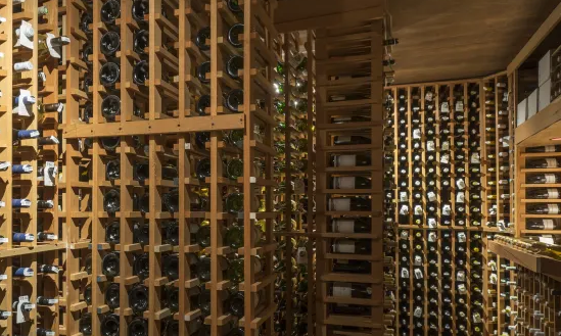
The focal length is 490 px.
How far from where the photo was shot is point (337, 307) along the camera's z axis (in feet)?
11.5

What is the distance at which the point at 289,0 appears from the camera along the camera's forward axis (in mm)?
3602

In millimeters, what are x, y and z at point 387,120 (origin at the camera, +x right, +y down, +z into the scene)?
(820, -371, 4096)

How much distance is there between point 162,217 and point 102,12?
1.12 meters

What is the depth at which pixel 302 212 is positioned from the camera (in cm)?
370

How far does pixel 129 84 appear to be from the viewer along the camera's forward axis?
2365mm

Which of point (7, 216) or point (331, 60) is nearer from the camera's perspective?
point (7, 216)

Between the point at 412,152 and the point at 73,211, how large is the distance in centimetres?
427

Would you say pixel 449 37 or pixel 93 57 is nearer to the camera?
pixel 93 57

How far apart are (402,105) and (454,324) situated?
8.15ft

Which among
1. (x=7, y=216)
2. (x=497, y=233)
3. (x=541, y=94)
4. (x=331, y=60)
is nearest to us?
(x=7, y=216)

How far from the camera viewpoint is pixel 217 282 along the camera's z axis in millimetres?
2255

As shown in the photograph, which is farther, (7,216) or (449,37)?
(449,37)

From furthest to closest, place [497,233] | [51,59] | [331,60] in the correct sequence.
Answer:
1. [497,233]
2. [331,60]
3. [51,59]

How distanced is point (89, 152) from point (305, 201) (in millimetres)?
1921

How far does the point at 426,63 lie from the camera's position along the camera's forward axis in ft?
17.1

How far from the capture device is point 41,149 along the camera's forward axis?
7.50ft

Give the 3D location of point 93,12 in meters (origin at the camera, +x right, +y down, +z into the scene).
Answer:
(-0.96, -0.79, 2.44)

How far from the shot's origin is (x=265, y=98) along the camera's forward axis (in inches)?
109

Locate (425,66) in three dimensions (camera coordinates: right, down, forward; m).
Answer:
(1.42, -1.00, 5.30)

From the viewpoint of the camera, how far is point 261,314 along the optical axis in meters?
2.45

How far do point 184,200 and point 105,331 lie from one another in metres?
0.81

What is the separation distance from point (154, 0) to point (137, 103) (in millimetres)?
531
